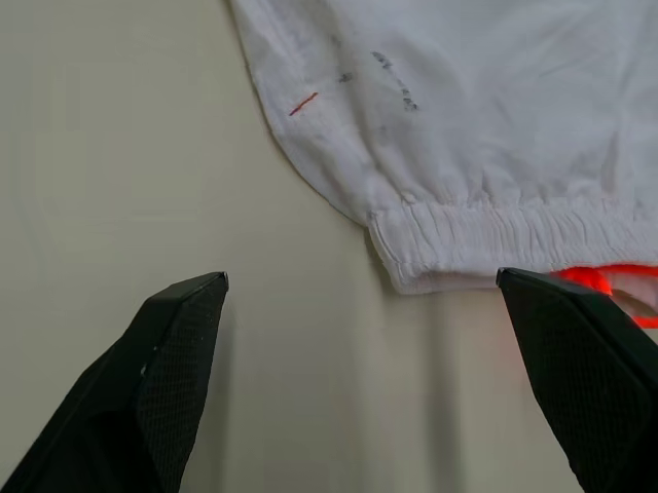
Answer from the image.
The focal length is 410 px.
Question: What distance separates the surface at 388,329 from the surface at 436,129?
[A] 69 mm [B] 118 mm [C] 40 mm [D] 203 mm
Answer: A

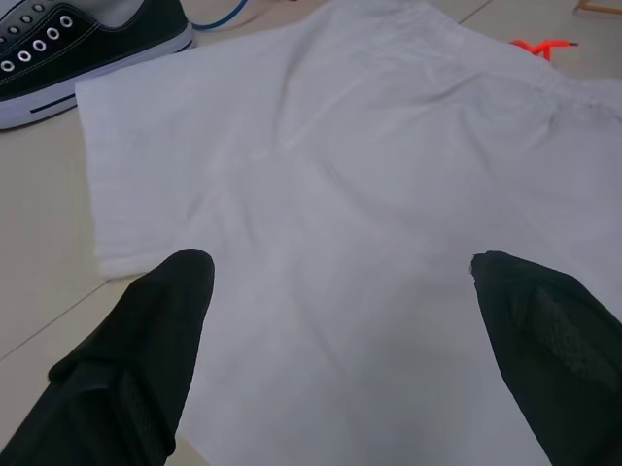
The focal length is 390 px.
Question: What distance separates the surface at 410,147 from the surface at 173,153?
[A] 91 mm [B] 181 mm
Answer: B

